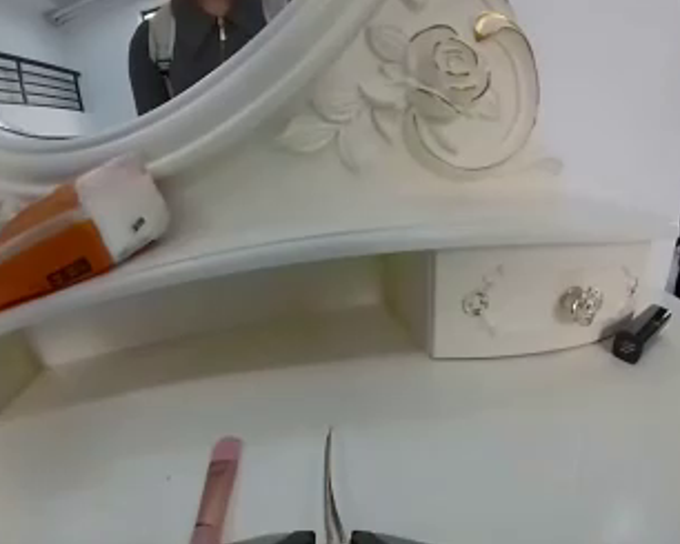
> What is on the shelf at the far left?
an orange and white package
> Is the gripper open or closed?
The gripper looks closed or nearly closed.
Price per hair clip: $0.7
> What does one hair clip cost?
$0.7
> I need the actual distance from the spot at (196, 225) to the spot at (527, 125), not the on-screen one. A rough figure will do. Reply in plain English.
roughly 282 millimetres
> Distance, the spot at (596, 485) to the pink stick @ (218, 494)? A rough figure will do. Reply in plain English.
Just about 171 millimetres.
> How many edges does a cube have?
12 edges
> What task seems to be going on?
handling small items on a dressing table
